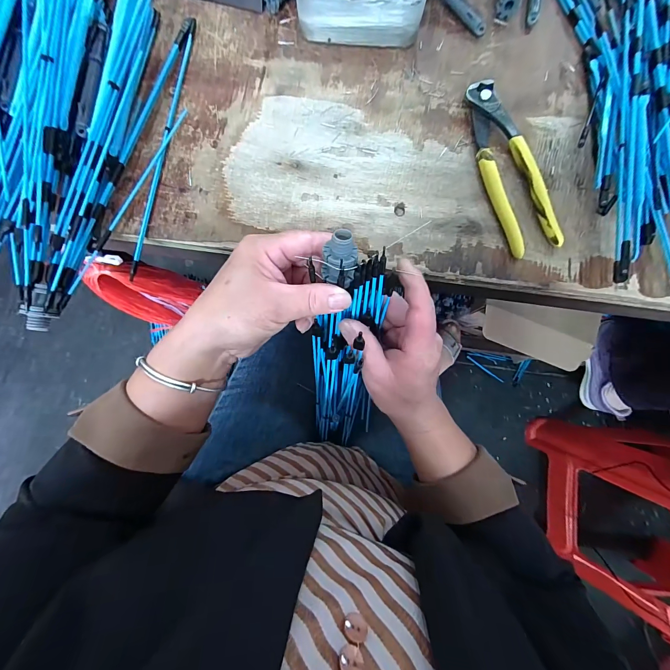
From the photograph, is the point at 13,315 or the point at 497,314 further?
the point at 13,315

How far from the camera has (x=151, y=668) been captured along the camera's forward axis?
122mm

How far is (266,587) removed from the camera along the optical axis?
0.155 m

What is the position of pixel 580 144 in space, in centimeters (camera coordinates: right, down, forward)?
(23.0, -17.9, 28.6)

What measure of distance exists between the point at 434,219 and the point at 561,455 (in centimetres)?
91.2

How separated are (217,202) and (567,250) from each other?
32.6 cm

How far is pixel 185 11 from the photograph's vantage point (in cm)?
31.0

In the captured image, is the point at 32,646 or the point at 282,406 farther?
the point at 282,406

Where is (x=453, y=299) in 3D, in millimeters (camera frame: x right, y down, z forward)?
(318, -95, 820)

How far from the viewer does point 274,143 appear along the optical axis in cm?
29.1

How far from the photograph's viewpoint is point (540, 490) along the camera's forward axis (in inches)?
39.82

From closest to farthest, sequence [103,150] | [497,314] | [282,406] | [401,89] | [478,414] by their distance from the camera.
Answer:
[103,150] → [401,89] → [282,406] → [497,314] → [478,414]

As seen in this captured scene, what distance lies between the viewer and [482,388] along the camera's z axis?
1.038 metres

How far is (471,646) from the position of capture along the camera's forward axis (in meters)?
0.151

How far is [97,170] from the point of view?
0.264 meters

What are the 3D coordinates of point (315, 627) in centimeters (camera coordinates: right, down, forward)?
(-0.9, 14.4, 15.0)

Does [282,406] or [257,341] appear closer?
[257,341]

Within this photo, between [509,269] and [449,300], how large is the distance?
565 mm

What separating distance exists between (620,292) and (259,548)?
1.167ft

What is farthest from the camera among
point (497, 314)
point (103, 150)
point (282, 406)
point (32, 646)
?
point (497, 314)

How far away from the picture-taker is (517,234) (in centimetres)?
26.7

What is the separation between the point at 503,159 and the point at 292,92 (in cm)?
21.4

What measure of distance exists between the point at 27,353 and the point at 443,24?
4.943 ft
